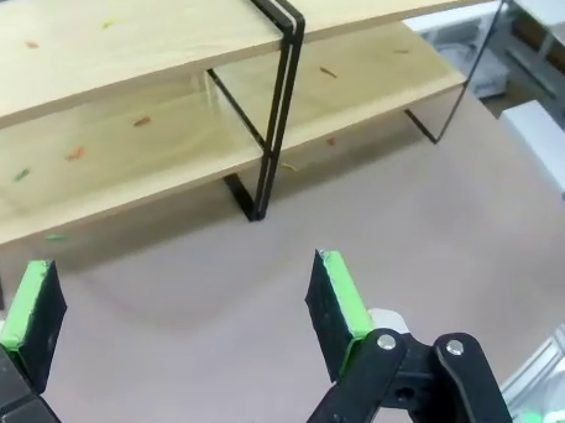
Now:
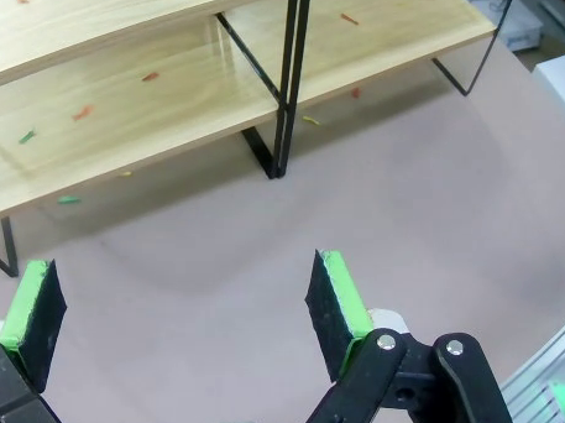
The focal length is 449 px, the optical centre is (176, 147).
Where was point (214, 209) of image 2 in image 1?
[197, 250]
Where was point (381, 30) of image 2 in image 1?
[358, 82]
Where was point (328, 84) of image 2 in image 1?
[310, 133]
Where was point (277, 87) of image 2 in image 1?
[262, 135]
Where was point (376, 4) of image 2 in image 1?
[354, 58]
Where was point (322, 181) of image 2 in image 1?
[299, 224]
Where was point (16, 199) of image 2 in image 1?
[11, 234]
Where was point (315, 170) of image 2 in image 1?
[293, 213]
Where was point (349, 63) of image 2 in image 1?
[328, 114]
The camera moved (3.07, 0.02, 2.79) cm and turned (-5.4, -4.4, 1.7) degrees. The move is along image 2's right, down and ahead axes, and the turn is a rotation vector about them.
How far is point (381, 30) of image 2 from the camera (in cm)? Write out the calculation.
Same point in image 1: (358, 82)
Lens distortion: too large to triangulate
Estimated depth ≈ 57.3 cm
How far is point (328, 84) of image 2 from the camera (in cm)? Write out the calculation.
Same point in image 1: (310, 133)
Lens distortion: too large to triangulate
Estimated depth ≈ 52.6 cm
